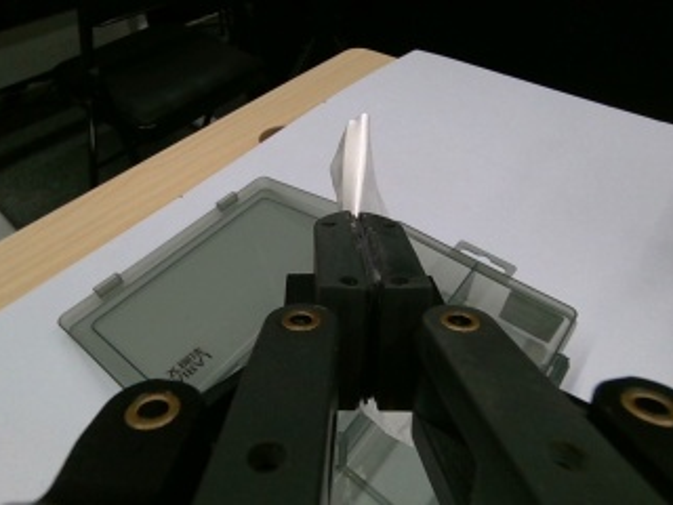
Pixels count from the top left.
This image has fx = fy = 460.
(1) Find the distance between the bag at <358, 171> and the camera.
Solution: 13.2 centimeters.
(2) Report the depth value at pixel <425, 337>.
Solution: 7.4 centimeters.
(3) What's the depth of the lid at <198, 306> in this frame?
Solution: 31.5 centimeters.
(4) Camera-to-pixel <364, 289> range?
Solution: 8.4 centimeters.
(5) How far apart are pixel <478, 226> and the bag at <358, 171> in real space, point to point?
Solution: 26.9 centimeters.
